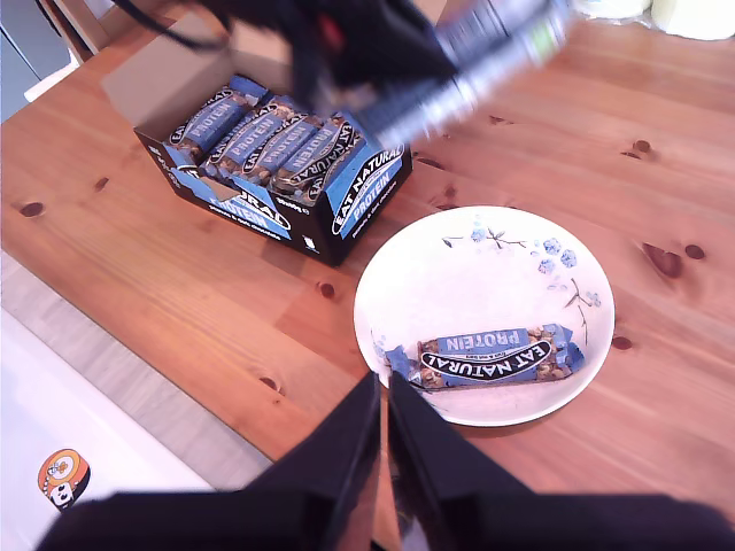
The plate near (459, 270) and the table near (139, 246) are 33 centimetres apart.
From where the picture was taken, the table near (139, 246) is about 55 centimetres away.
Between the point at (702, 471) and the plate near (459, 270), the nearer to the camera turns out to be the point at (702, 471).
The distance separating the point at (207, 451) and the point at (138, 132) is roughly 31 centimetres.
